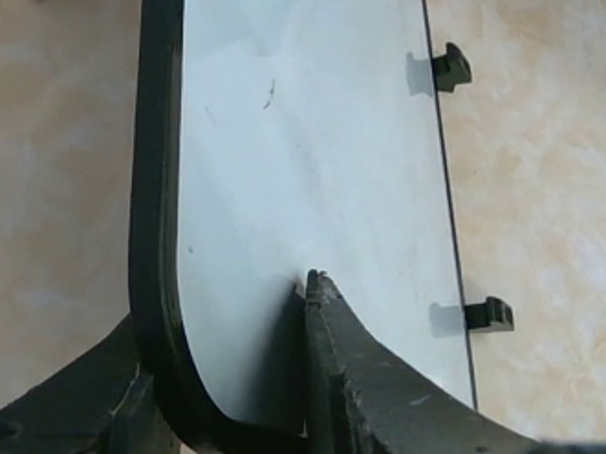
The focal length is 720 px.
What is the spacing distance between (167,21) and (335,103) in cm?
8.6

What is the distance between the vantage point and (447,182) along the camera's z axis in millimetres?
412

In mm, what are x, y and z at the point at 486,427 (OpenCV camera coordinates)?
(19, 21, 79)

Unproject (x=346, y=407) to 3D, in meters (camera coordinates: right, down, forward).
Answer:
(0.005, 0.021, 0.086)

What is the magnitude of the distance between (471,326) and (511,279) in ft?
0.159

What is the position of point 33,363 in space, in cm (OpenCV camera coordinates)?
(-12.3, 6.3, 31.9)

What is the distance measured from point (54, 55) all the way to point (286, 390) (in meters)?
0.300

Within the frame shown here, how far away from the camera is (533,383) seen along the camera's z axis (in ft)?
1.311

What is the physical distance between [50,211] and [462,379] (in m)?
0.216

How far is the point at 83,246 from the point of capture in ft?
1.129

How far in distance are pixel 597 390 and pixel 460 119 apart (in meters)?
0.172

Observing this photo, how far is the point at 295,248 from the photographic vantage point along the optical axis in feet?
0.491

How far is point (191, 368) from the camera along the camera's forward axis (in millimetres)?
105

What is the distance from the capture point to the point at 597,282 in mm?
435

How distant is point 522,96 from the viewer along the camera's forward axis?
18.37 inches

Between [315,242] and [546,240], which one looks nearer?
[315,242]

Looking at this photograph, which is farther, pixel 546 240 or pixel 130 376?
pixel 546 240

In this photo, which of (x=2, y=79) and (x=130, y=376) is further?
(x=2, y=79)

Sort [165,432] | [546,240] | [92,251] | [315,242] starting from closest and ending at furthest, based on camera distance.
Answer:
[165,432] → [315,242] → [92,251] → [546,240]

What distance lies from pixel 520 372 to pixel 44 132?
28.3 centimetres

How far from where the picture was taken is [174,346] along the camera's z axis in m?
0.102

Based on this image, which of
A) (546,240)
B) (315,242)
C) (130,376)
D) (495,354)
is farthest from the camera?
(546,240)

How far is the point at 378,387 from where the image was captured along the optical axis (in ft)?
0.300
